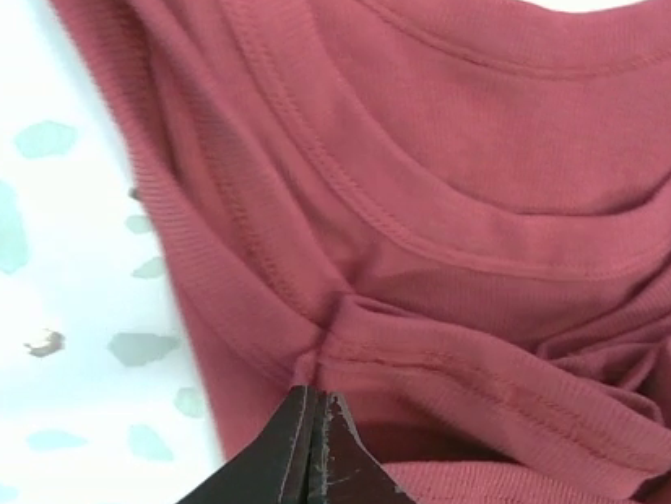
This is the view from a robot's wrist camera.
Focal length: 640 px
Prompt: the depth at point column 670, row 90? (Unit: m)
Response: 0.189

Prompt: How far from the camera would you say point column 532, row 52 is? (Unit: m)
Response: 0.174

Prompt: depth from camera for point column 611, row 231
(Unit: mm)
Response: 187

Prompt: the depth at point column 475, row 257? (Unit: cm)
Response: 18.0

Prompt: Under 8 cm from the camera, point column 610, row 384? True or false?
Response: False.

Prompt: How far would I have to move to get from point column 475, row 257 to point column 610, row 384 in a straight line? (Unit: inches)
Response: 2.5

